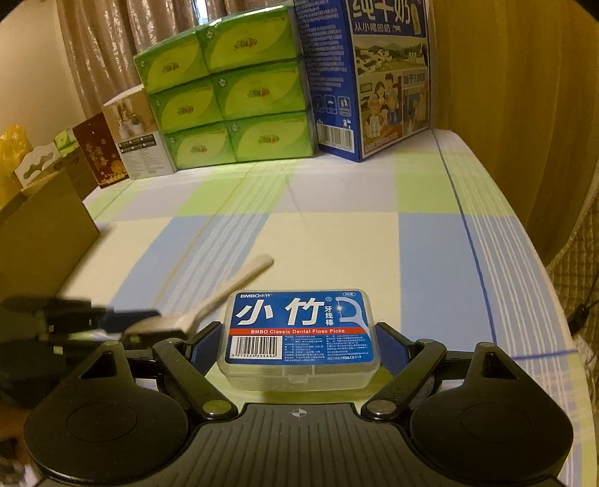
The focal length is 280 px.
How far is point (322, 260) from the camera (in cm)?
25.2
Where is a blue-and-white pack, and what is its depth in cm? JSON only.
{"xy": [283, 340], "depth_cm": 12.1}
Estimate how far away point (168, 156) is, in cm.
45.1
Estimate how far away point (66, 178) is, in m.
0.284
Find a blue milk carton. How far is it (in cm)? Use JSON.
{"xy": [365, 50], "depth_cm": 27.8}
